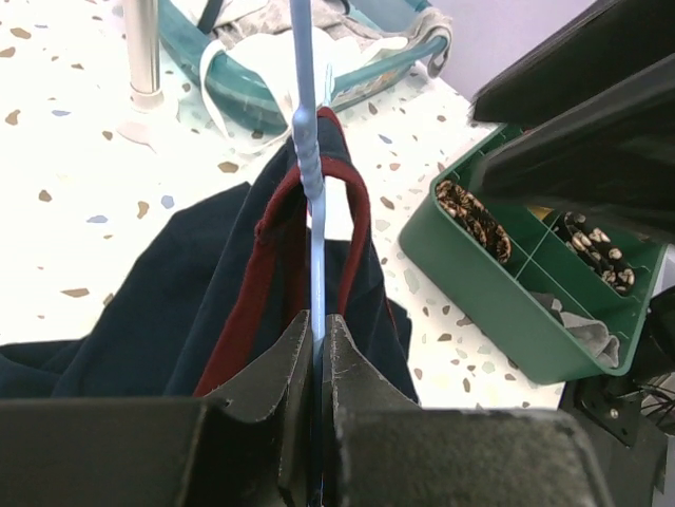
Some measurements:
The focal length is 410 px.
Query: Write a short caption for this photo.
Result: Gripper beside a hanging navy garment
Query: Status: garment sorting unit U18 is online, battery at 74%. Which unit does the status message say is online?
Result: U18
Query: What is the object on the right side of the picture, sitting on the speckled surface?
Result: It is a green box divided into compartments with pieces of fabric inside.
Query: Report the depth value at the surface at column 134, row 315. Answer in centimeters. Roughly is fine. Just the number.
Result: 27
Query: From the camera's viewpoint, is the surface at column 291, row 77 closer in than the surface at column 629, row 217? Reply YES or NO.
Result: NO
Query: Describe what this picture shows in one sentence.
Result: A dark gripper is near a blue hanger holding a navy garment with dark red trim, above a white speckled surface with a green divided box and a teal container of cloth items.
